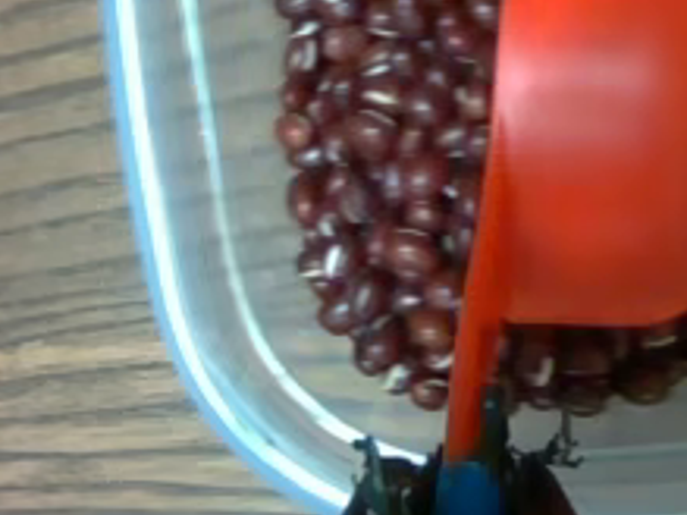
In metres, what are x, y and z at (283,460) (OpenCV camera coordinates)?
(-0.007, 0.025, 0.134)

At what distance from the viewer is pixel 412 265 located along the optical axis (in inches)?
6.07

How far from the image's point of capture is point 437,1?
15.1 cm

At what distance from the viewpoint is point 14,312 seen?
0.743 feet

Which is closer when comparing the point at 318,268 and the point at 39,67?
the point at 318,268

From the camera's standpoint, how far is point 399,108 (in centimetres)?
15.5

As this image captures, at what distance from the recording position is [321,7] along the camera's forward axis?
15.9cm

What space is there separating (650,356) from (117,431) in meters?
0.120

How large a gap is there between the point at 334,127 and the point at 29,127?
8.7cm

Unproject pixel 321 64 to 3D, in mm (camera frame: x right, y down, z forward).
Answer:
(-3, -31, 161)

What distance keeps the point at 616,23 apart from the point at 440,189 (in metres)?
0.055

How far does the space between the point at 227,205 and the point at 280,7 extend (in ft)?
0.188

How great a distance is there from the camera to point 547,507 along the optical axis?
0.080 metres

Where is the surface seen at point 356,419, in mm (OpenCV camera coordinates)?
(3, 31, 207)

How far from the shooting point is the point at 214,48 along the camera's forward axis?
0.674 ft

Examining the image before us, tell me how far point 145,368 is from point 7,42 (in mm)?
73

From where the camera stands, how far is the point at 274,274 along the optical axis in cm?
21.0

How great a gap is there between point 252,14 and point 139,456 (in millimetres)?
94

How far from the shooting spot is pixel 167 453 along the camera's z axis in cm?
22.2
